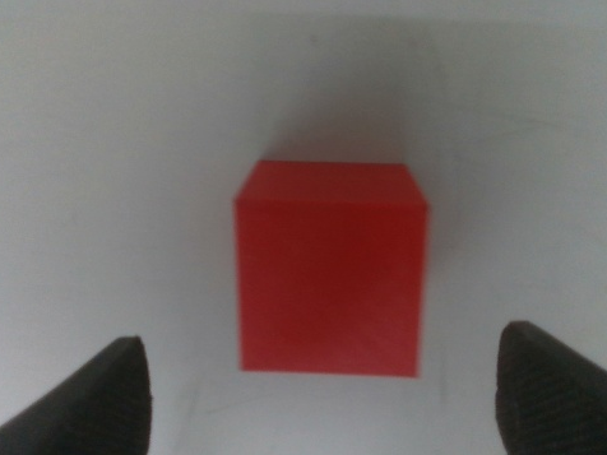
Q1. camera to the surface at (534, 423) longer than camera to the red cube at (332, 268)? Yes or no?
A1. No.

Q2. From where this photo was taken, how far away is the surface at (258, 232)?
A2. The surface at (258, 232) sits about 14.0 centimeters away.

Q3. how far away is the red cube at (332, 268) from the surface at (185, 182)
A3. It's about 7.0 centimeters.

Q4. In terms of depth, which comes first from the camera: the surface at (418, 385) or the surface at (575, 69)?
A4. Should be the surface at (575, 69).

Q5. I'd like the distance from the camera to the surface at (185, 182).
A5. I'd say 18.8 centimeters.

